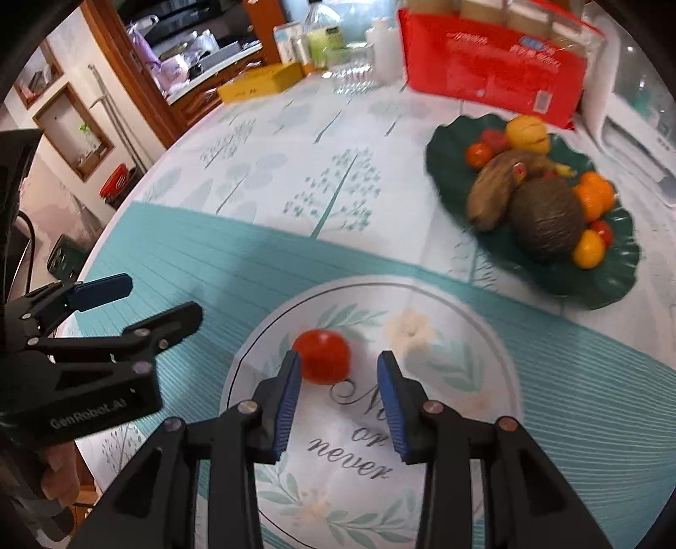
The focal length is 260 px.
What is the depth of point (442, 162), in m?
0.197
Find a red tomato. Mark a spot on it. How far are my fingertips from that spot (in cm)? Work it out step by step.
Where the fingertips would meet: pixel (341, 361), depth ~ 12.9 cm
Red tomato: pixel (322, 349), depth ~ 14.1 cm
Ahead = object depth - fingertip depth = 14.1 - 12.9 = 1.2 cm
Right of the fingertips ~ -1.0 cm
Down from the fingertips ~ -0.3 cm
Straight-line distance = sqrt(ahead**2 + right**2 + down**2) = sqrt(1.2**2 + (-1.0)**2 + (-0.3)**2) = 1.6 cm
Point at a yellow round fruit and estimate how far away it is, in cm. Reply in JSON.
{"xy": [527, 132], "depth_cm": 17.0}
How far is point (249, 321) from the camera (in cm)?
18.8
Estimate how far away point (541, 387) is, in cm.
12.5
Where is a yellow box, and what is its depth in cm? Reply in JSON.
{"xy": [266, 80], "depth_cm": 37.7}
